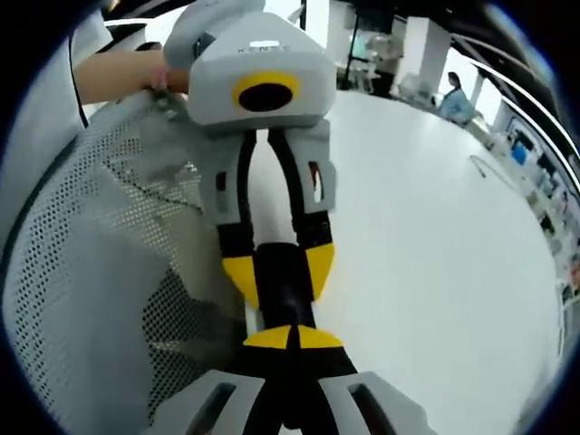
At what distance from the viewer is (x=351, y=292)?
0.15 meters

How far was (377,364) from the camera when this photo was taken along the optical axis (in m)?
0.12

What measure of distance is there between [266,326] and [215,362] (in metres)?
0.08

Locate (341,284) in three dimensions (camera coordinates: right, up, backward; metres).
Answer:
(0.044, -0.046, -0.159)

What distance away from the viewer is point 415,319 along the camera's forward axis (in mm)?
138

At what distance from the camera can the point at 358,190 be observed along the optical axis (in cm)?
22.7

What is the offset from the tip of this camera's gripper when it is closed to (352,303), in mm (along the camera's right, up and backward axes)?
(42, -5, -22)

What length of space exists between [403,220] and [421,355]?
0.507ft

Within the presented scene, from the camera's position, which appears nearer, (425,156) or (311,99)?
(311,99)

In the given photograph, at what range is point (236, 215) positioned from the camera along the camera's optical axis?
0.12m

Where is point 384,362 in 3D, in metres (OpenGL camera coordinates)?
(0.078, -0.108, -0.118)

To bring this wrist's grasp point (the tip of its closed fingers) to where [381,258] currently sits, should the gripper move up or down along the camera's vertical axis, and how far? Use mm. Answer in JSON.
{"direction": "up", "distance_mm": 29}

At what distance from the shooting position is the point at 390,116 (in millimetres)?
434

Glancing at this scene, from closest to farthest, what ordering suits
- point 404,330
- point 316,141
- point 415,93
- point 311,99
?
point 311,99 < point 316,141 < point 404,330 < point 415,93

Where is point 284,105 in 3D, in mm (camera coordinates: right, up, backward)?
(-3, 58, -75)

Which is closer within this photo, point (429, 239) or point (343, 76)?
point (429, 239)

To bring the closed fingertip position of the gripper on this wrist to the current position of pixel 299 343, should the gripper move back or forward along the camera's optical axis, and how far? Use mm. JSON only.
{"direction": "back", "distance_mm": 43}

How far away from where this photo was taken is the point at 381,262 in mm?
172

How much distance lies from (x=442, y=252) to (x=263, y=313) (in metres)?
0.21

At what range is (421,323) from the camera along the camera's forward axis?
0.13 m

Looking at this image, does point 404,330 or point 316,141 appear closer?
point 316,141

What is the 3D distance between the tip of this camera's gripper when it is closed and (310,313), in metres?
0.01

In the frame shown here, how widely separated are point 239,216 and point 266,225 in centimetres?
7.1

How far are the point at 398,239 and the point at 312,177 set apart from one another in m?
0.13

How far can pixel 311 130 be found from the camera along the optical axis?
11.0cm

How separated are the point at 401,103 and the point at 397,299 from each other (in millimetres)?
847

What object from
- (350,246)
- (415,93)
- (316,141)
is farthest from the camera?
(415,93)
